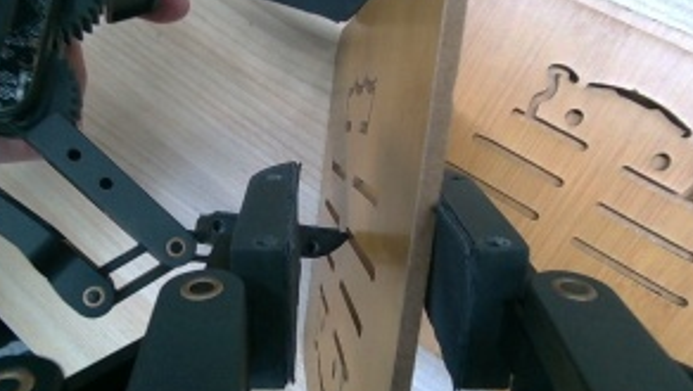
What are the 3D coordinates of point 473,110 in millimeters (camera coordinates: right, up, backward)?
(48, 32, -197)

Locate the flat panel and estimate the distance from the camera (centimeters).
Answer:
(599, 186), 18.7 centimeters

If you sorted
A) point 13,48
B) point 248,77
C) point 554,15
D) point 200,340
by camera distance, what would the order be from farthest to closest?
point 248,77 → point 554,15 → point 13,48 → point 200,340

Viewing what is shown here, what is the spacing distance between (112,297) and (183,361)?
0.260ft

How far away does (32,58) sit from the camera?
0.11 metres

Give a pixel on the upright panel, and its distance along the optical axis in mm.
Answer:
[395,105], 99 mm

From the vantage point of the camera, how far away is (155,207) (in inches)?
4.99

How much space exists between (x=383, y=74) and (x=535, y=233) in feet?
0.35

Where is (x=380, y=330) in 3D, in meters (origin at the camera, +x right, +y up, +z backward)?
(0.006, -0.024, -0.094)

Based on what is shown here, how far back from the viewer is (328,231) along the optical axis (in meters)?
0.14

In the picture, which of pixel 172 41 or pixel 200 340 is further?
pixel 172 41

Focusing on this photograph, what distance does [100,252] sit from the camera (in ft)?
0.87

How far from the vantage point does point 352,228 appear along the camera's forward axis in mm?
144

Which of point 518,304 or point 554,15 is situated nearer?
point 518,304

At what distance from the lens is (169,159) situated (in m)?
0.25

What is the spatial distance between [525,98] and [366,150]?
0.09 m

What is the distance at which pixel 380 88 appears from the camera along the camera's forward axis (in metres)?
0.12

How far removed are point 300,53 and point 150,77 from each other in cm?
8.1

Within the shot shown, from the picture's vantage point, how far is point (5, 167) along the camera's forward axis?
28.0cm
